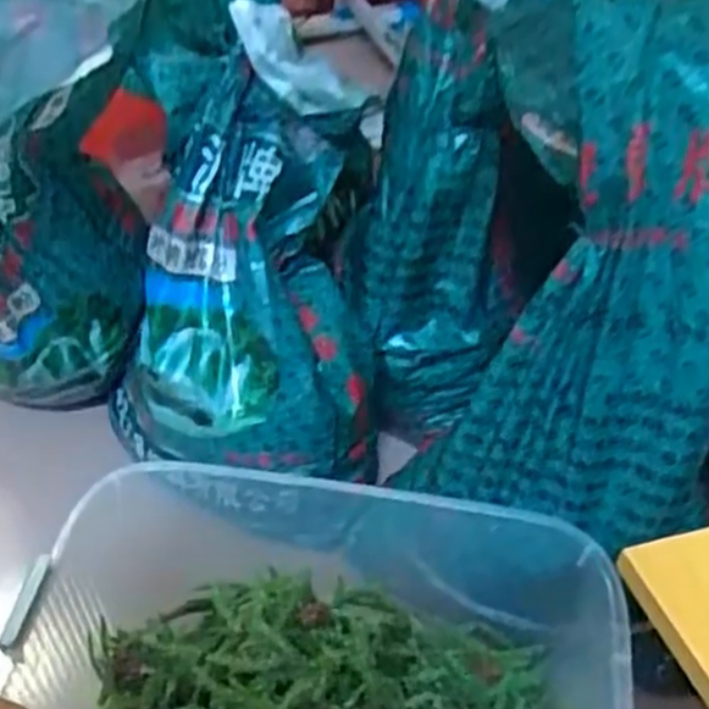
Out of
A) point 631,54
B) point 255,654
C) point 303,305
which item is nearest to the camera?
point 631,54

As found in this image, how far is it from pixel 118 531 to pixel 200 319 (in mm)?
307

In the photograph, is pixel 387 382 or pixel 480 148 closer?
pixel 480 148

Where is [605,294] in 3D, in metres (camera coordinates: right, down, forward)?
(0.172, -0.038, 0.683)

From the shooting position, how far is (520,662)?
0.83 meters

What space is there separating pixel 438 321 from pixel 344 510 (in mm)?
224

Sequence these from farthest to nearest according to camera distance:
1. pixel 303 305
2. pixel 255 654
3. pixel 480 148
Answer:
pixel 303 305 → pixel 480 148 → pixel 255 654

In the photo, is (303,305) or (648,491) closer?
(648,491)

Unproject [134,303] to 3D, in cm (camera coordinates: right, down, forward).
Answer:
(-25.1, -5.8, 105.6)

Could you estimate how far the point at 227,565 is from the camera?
3.480 feet

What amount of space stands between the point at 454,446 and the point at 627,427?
0.14 meters

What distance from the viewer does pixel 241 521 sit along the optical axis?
1021mm

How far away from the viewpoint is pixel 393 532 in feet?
3.22

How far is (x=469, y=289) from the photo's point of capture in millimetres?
1001

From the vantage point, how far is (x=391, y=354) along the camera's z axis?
3.375ft

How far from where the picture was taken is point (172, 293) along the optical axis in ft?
3.12

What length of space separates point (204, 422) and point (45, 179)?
0.971 feet

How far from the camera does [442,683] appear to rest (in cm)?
78.6

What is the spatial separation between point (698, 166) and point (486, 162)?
0.953ft

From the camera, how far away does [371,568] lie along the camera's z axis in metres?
1.01

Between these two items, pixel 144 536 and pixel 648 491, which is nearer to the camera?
pixel 648 491

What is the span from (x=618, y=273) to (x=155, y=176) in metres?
1.03

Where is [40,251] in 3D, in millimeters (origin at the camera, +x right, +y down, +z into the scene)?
(-329, -107, 967)
